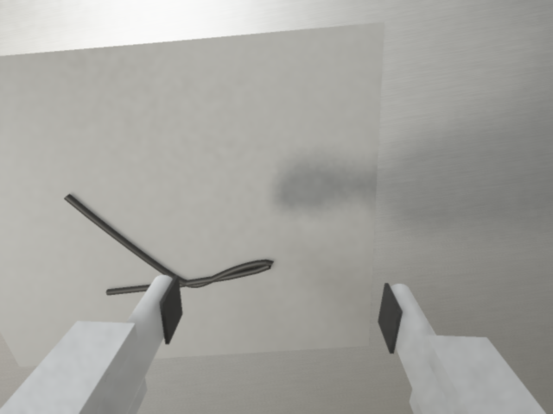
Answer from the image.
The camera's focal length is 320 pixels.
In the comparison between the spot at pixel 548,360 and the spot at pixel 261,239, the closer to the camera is the spot at pixel 261,239.
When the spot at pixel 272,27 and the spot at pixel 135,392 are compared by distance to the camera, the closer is the spot at pixel 135,392.
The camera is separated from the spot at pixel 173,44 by 21 cm.
